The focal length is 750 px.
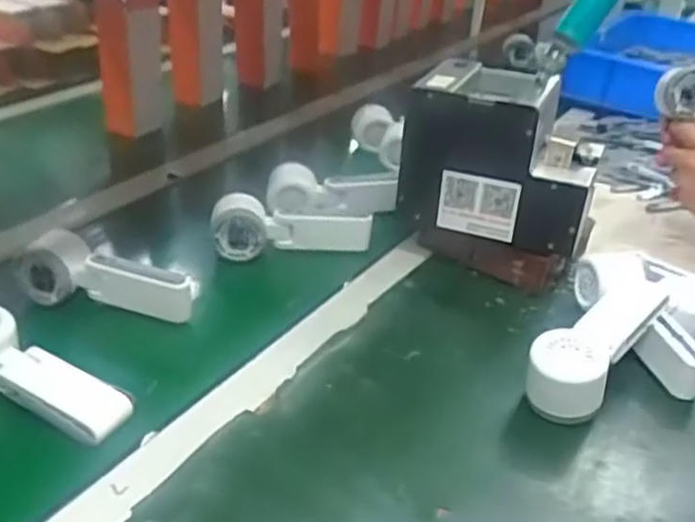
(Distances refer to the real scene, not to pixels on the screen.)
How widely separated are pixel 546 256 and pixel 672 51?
86.6cm

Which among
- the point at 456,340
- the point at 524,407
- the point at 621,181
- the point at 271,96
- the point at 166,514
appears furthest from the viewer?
the point at 271,96

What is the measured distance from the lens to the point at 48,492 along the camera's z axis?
22.91 inches

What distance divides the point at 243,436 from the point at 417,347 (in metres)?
0.19

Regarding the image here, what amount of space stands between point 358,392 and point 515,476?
0.444 ft

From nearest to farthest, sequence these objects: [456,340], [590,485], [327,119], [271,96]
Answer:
[590,485]
[456,340]
[327,119]
[271,96]

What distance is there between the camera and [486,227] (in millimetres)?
730

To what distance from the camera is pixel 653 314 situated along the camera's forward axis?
0.63 m

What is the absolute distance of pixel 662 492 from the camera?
526 millimetres

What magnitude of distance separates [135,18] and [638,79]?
2.611 feet

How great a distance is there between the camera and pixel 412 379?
2.039 feet

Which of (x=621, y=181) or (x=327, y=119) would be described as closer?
(x=621, y=181)

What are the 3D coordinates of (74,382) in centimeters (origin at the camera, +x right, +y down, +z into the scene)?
(-20.1, 8.9, 54.2)

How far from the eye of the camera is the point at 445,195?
2.397 ft

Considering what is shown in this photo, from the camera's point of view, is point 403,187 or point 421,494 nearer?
point 421,494

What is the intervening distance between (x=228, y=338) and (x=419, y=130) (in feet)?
0.85

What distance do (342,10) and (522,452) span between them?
99.2 centimetres

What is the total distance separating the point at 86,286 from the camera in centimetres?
66.9

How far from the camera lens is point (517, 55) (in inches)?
56.69

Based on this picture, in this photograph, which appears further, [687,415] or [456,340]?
[456,340]

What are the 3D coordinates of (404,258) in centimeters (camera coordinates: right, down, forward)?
(5.8, -0.3, 77.4)

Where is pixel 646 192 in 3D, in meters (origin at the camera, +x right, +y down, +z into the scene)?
(0.377, -0.086, 0.978)

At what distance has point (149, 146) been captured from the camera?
110.3cm
